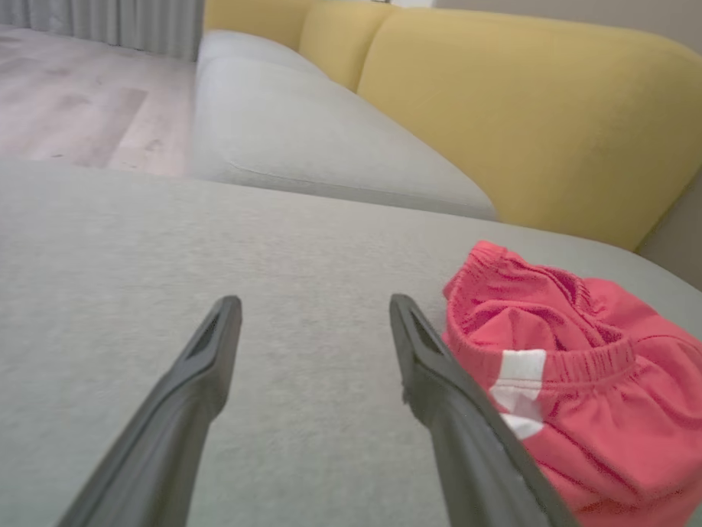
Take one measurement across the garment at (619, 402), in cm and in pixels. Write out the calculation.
Physical span ≈ 15.9 cm
Opposite edges: (501, 247), (697, 505)
Apparent span = √((697 - 501)² + (505 - 247)²) = 324 px
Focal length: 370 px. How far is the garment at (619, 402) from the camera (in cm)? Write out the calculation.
Depth = focal length · physical span / apparent span = 370 · 15.9 / 324 = 18.2 cm
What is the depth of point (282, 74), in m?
1.17
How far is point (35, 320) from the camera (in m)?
0.18
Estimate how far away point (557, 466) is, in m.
0.16
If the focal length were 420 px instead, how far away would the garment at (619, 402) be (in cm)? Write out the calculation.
Depth = focal length · physical span / apparent span = 420 · 15.9 / 324 = 20.6 cm
